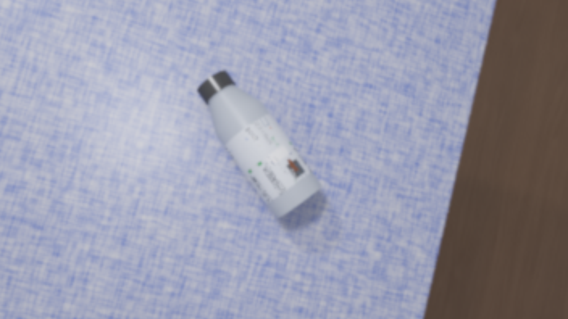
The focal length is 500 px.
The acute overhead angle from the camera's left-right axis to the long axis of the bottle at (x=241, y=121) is 54°.
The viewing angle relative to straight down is 12°.
